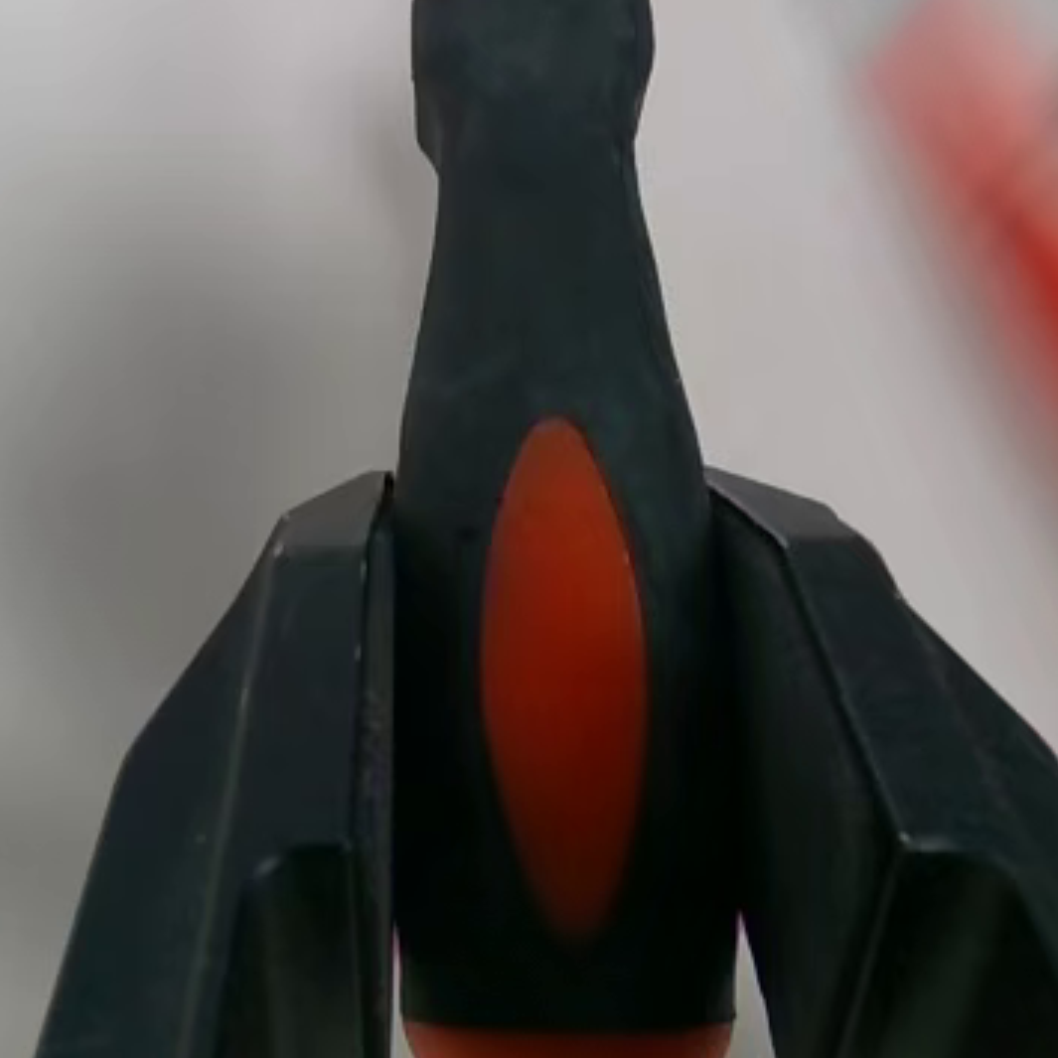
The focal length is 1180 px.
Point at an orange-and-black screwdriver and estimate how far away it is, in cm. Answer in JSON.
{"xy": [558, 597], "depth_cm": 7.6}
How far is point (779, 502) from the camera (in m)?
0.09
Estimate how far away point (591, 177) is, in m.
0.09
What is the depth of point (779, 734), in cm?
7.0
